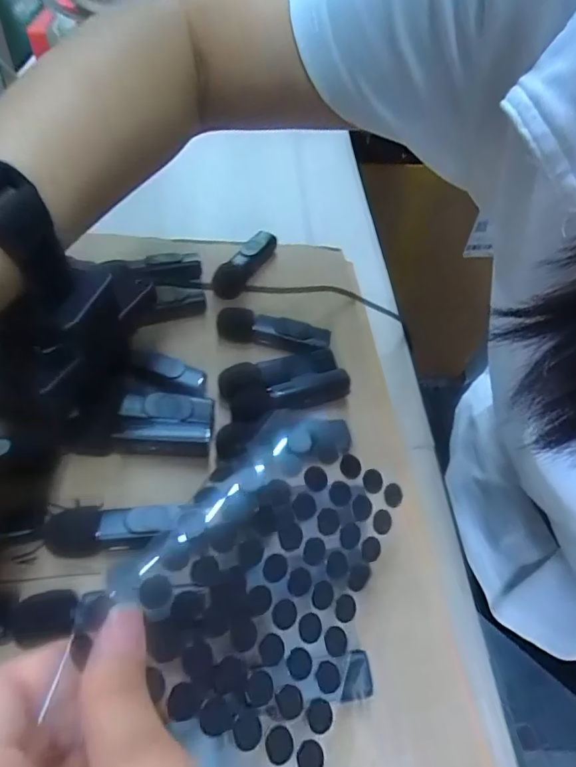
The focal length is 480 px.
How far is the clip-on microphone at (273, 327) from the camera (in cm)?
27.8
